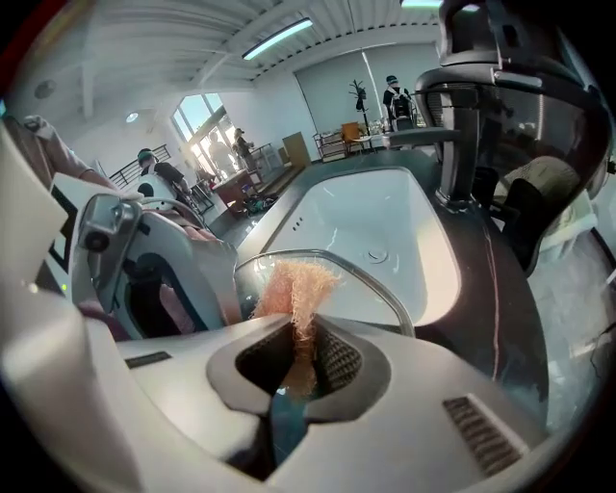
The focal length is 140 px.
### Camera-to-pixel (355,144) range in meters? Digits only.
3.14

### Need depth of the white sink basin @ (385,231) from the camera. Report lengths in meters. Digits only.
0.37

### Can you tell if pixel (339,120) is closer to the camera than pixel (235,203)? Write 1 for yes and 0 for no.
0

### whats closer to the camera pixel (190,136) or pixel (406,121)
pixel (406,121)

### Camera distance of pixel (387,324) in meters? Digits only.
0.11

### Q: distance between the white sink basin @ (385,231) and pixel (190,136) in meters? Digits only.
6.87

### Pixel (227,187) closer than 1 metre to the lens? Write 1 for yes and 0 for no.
0

